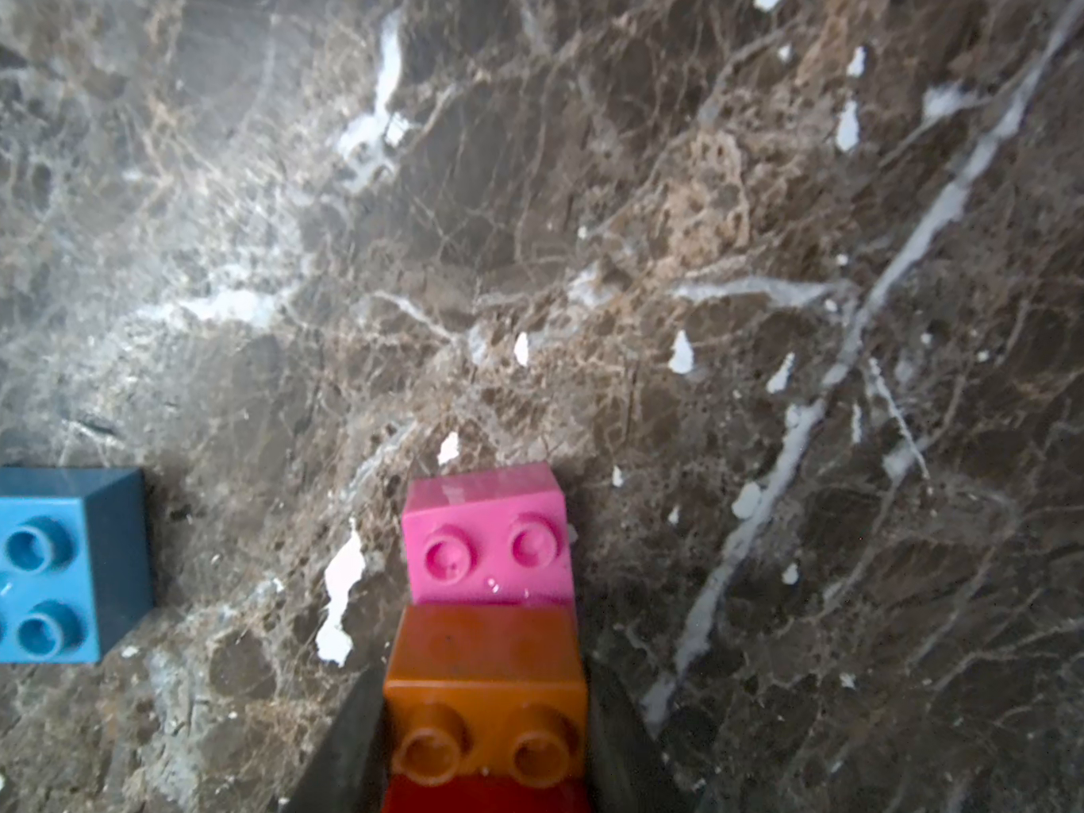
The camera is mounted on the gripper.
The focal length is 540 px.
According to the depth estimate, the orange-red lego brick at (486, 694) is eight centimetres from the camera.
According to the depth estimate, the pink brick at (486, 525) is ten centimetres from the camera.
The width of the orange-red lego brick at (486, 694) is three centimetres.
